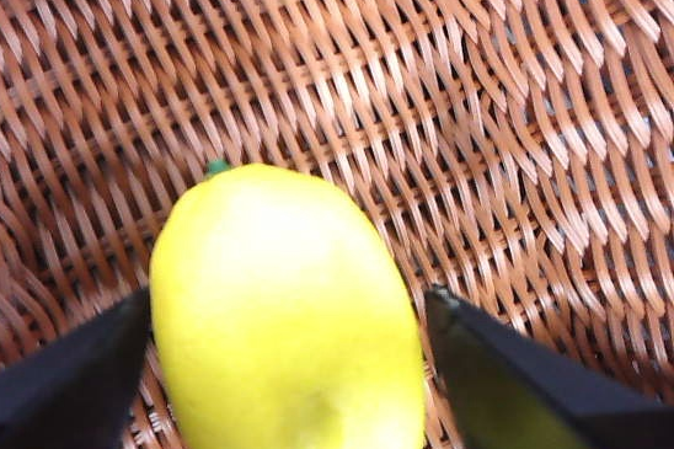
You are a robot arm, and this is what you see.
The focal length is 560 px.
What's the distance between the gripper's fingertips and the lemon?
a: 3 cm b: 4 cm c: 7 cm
a
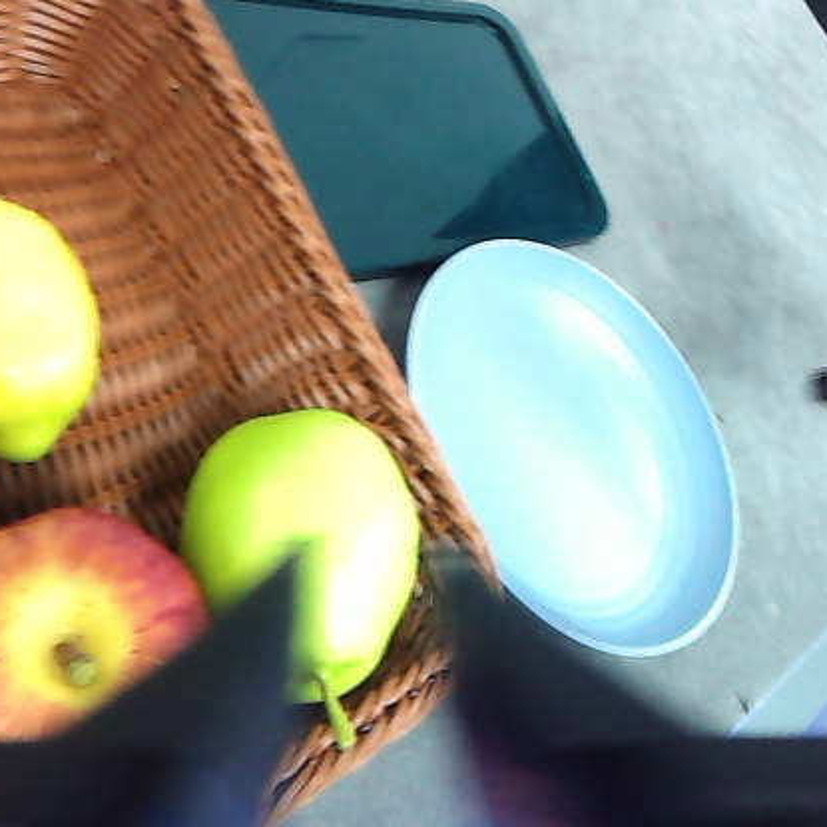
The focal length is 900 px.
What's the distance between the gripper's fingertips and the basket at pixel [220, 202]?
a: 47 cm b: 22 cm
b
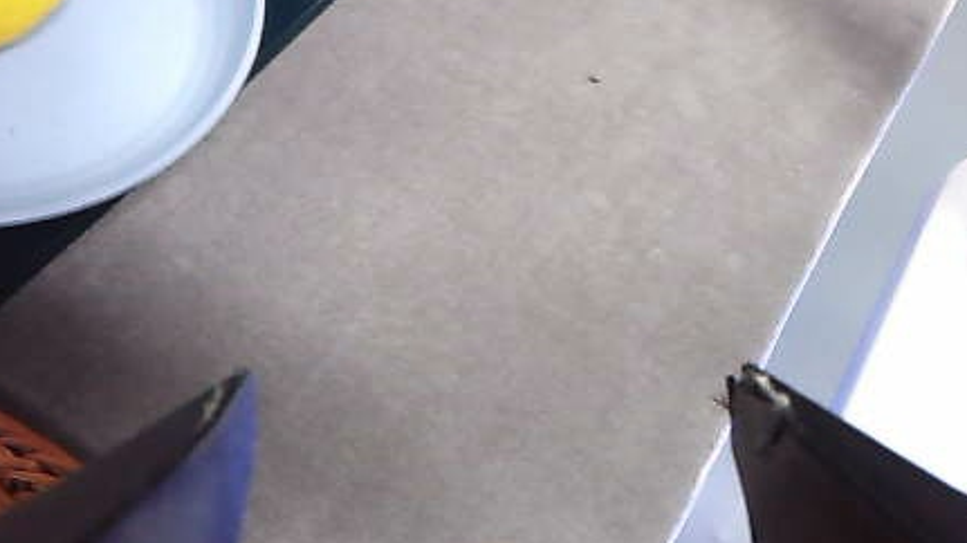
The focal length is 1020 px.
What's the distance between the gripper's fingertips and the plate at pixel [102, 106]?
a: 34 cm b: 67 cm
a
